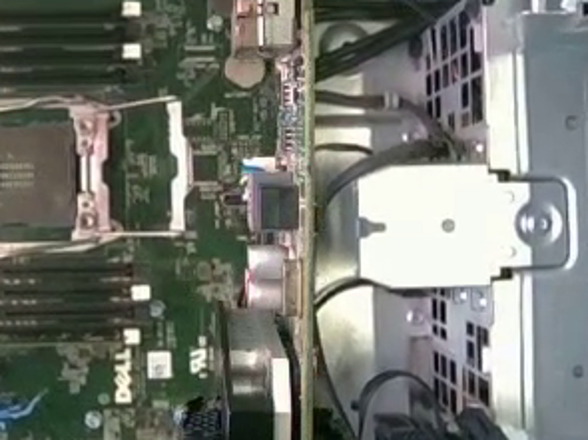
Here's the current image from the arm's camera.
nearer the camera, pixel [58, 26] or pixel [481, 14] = pixel [481, 14]
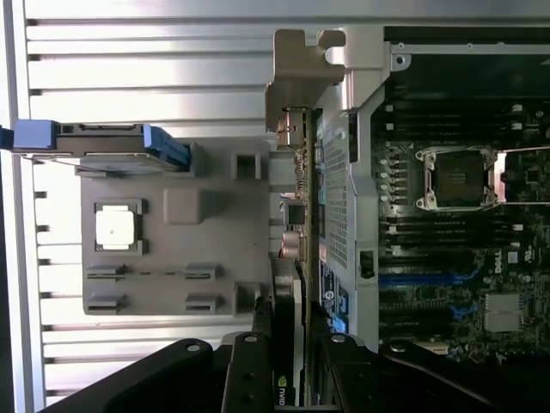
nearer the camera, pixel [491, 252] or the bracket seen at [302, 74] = the bracket seen at [302, 74]
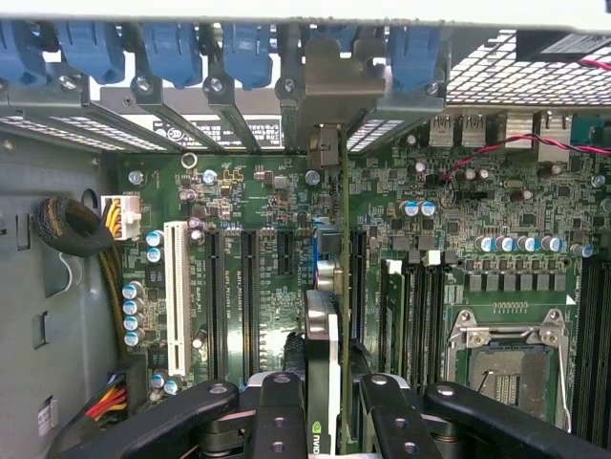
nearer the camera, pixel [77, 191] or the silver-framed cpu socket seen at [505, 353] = pixel [77, 191]
